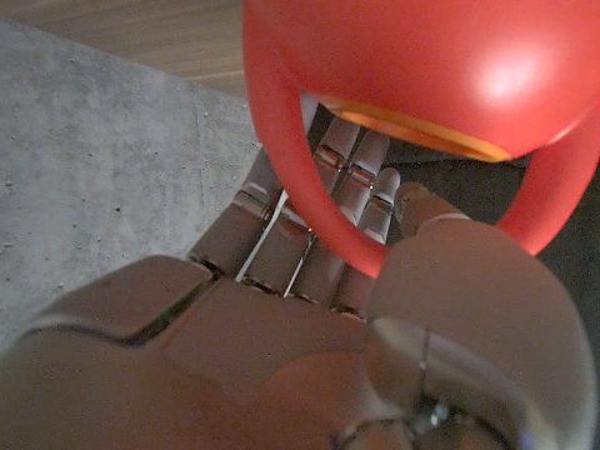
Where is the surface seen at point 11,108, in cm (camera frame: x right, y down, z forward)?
(-22.7, -8.6, 25.9)

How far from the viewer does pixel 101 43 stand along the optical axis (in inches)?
11.31

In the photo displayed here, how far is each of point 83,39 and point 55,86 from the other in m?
0.046

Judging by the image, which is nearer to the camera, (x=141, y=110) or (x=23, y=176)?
(x=23, y=176)

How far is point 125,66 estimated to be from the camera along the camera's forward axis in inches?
12.77

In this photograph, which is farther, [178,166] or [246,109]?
[246,109]

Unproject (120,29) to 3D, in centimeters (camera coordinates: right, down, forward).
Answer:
(-14.5, -14.8, 25.6)

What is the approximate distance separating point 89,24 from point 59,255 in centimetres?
18.8

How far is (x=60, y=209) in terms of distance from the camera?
29.1 cm

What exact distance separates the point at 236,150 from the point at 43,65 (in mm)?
231

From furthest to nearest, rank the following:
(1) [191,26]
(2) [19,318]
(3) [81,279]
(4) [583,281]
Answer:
(4) [583,281] → (3) [81,279] → (2) [19,318] → (1) [191,26]

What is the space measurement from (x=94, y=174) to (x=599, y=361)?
0.694m

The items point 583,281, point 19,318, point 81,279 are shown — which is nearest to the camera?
point 19,318

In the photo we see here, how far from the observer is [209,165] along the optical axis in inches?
16.83

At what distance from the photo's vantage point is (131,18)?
235mm

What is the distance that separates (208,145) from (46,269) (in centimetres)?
22.1

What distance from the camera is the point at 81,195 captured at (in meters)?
0.304

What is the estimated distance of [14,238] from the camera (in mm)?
267

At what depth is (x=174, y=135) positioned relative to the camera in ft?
1.244

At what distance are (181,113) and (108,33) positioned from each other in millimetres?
121

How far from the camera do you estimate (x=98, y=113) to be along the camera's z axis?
309mm

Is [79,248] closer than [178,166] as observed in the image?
Yes

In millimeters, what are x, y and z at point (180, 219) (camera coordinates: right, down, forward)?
(-156, -6, 397)
